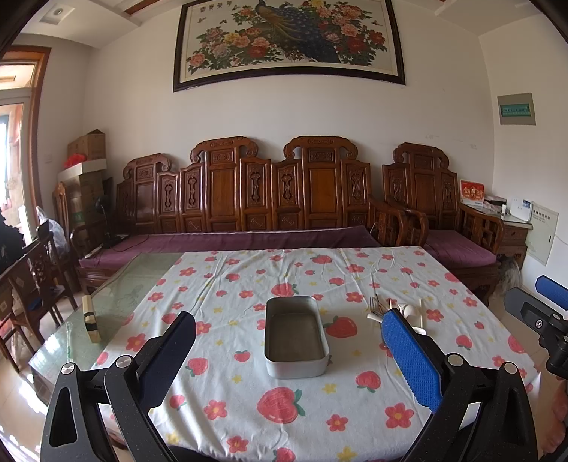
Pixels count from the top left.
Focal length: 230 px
distance from camera to pixel (377, 253) - 0.9 m
distance from camera to pixel (141, 93) - 1.5 m
less depth (pixel (362, 93) vs pixel (201, 376)) - Pixel (201, 376)
pixel (212, 81) ↔ pixel (457, 204) distance - 2.2 m
distance from camera to pixel (212, 81) - 1.4 m
pixel (451, 117) depth - 1.4 m
Distance (pixel (362, 93), pixel (451, 117)) - 0.8 m
